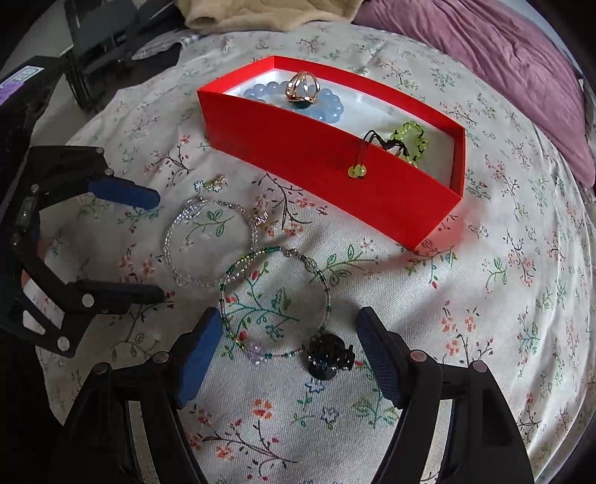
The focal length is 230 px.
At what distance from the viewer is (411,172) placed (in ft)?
0.31

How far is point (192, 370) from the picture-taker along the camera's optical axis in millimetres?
72

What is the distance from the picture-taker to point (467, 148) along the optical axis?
18.2 cm

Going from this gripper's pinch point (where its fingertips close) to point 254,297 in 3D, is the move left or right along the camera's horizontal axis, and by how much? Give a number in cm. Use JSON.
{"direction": "left", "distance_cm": 2.2}

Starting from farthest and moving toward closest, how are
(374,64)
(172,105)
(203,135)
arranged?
(374,64) > (172,105) > (203,135)

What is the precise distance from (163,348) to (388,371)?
0.375ft

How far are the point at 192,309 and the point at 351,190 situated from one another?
0.381 feet

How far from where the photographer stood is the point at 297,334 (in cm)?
11.7

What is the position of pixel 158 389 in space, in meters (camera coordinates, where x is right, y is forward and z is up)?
(-0.043, 0.055, -0.044)

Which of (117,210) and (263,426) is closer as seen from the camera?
(263,426)

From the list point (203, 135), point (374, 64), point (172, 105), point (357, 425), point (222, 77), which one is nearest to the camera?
point (357, 425)

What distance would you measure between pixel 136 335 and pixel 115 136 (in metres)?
0.26

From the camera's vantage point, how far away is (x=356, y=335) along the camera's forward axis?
0.12m

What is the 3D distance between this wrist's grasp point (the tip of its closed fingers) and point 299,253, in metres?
0.04

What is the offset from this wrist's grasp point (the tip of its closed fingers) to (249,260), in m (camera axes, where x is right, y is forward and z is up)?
(-0.026, 0.006, 0.031)

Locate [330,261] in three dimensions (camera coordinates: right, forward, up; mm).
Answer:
(23, 135, -6)

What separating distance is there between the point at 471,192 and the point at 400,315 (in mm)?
146

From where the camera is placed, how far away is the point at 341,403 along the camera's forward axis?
0.10 meters

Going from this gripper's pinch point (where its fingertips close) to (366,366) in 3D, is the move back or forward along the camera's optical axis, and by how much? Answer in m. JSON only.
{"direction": "back", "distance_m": 0.021}

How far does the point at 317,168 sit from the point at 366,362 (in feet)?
0.38

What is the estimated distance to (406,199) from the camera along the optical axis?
10.9 cm

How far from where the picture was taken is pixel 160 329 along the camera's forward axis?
11.2cm

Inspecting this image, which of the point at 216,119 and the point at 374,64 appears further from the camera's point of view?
the point at 374,64

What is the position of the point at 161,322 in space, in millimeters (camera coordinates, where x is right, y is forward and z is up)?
(-77, 114, -42)

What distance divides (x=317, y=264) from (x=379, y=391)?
0.08 m

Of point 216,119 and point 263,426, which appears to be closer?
point 263,426

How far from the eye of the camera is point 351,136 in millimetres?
100
